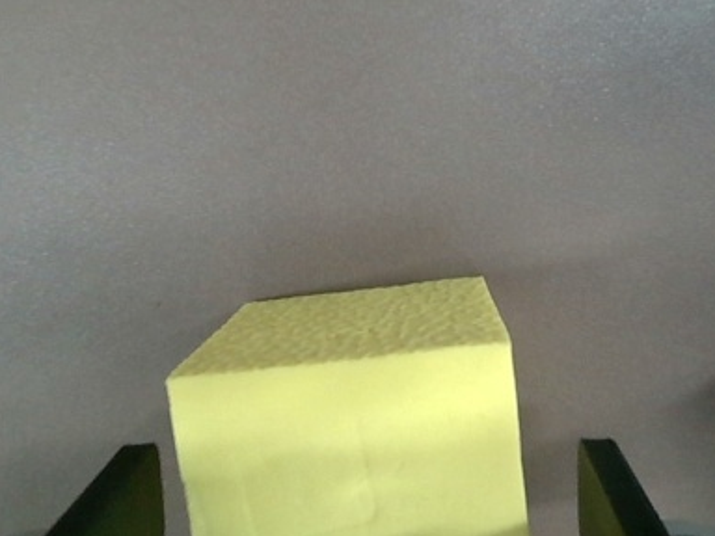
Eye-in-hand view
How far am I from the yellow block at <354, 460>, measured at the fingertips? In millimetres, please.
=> The fingertips are 46 millimetres from the yellow block at <354, 460>.
